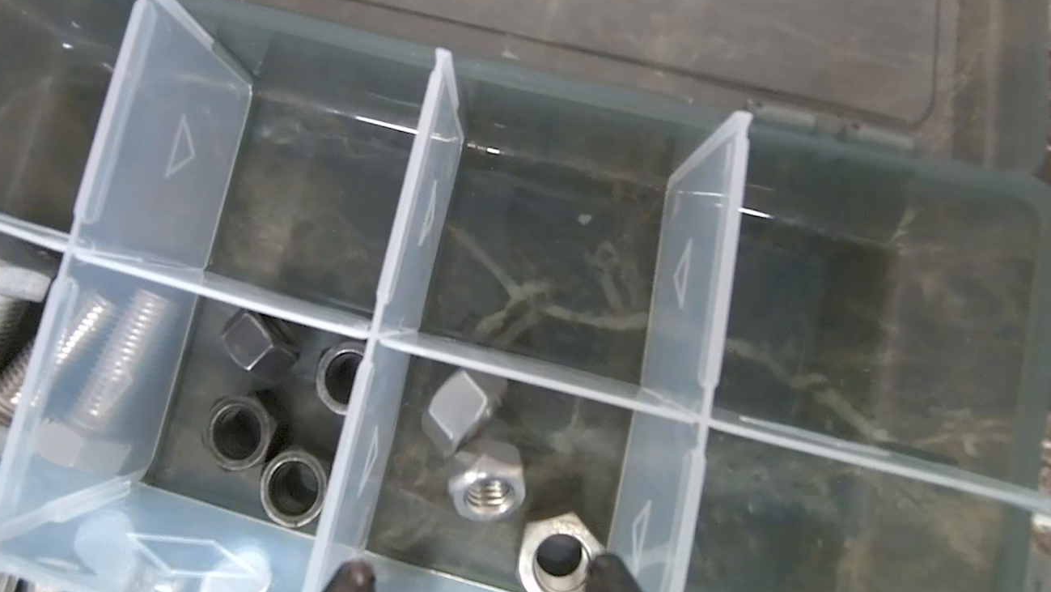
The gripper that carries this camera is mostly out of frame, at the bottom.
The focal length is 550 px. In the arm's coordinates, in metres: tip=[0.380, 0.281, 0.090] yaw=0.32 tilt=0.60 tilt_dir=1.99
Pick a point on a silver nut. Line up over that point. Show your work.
Silver nut: at (489, 466)
Where the gripper would land: (492, 494)
Gap right in the picture ≈ -0.001 m
Gap up in the picture ≈ 0.008 m
Picture right, in the arm's axes = (cos(yaw), sin(yaw)) = (cos(0.32), sin(0.32)) = (0.949, 0.315)
Picture up, in the arm's axes = (-sin(yaw), cos(yaw)) = (-0.315, 0.949)
Move = gap right × picture right + gap up × picture up = -0.001 × (0.949, 0.315) + 0.008 × (-0.315, 0.949) = (-0.003, 0.007) m
Goal = tip + move = (0.380, 0.281) + (-0.003, 0.007) = (0.377, 0.288) m
Distance to move = √((-0.003)² + 0.007²) = 0.008 m
Lined up to begin with (within 0.02 m)? 0.008 < 0.02, so yes
